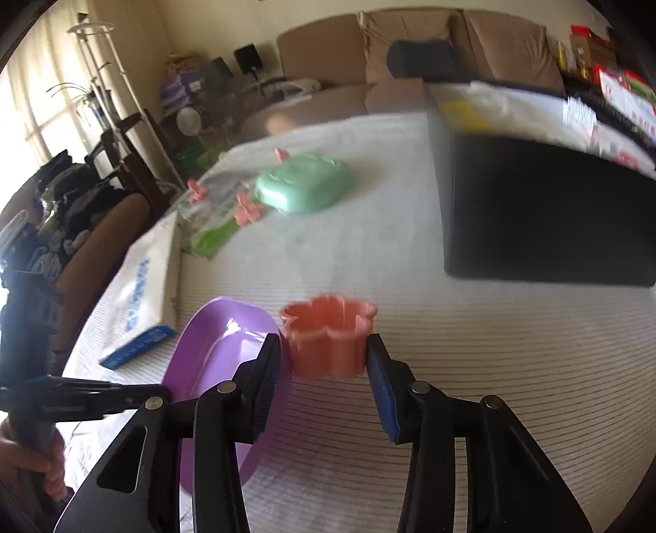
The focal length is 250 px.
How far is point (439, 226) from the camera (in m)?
0.22
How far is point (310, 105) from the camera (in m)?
0.93
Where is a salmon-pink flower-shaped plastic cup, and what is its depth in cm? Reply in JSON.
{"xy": [328, 338], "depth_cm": 11.0}
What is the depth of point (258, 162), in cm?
48.7
